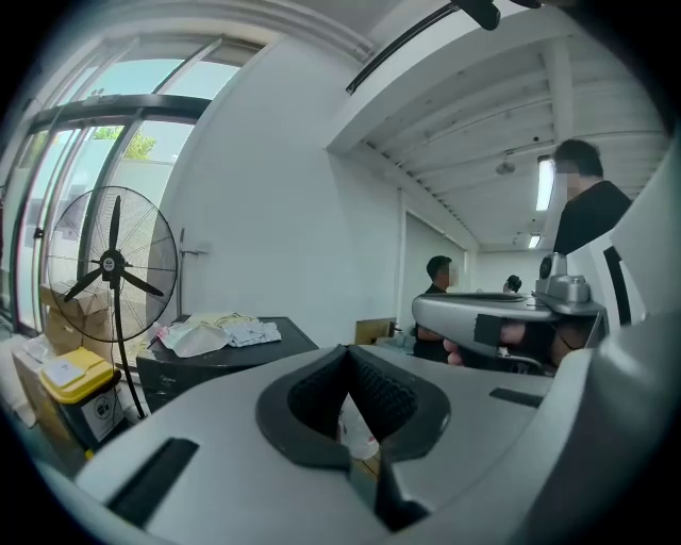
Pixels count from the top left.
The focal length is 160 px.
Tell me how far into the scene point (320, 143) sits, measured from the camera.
1.28 m.
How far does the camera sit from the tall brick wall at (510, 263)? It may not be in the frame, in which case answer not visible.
not visible
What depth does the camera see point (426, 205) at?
2.31 m.
